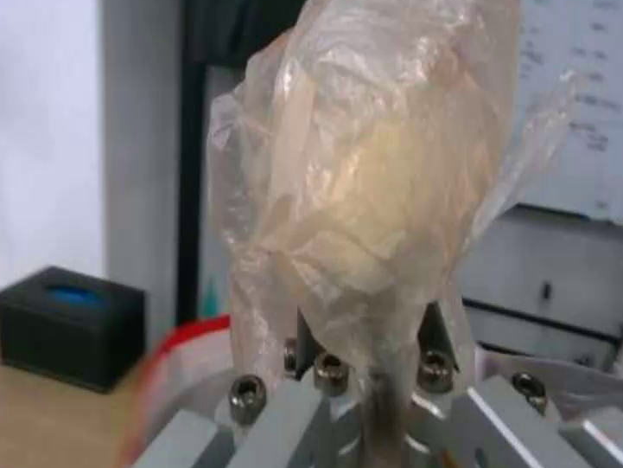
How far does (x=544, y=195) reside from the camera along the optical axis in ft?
8.187

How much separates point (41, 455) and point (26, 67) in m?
0.491

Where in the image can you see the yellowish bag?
[370, 176]

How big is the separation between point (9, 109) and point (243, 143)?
81.2 centimetres

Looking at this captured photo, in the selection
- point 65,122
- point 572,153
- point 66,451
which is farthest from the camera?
point 572,153

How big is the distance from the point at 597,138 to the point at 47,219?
2732mm

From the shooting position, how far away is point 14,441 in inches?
22.48

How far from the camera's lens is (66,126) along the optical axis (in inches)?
29.03

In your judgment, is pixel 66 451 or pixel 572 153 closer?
pixel 66 451

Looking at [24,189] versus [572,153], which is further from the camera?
[572,153]

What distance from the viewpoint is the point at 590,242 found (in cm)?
264.1

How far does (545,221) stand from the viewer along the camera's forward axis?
2.683 m

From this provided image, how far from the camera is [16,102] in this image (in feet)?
2.470

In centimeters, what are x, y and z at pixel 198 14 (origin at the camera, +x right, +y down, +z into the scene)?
(-20.0, -29.0, 75.8)

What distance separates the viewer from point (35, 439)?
0.579 metres

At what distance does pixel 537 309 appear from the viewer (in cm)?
279.5

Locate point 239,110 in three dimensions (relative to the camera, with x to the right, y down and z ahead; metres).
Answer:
(-0.025, -0.032, 0.150)

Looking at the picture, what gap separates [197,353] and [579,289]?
308.9 centimetres
